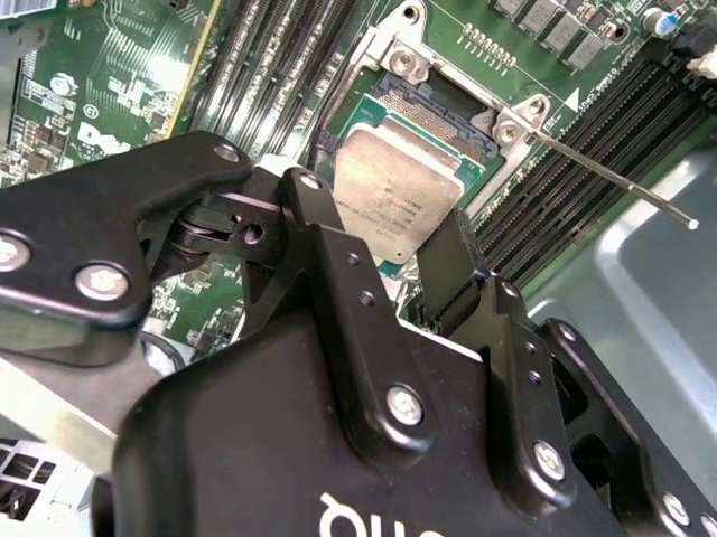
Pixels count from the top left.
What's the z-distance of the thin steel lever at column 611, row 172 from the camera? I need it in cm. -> 12.9 cm.
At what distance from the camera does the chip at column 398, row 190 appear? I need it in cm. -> 14.8 cm.
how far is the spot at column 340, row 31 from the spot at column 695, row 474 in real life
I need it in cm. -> 17.6 cm.
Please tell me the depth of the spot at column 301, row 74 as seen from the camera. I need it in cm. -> 15.6 cm.
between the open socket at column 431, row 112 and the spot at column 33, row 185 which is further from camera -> The open socket at column 431, row 112.
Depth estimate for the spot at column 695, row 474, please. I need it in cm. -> 12.8 cm.
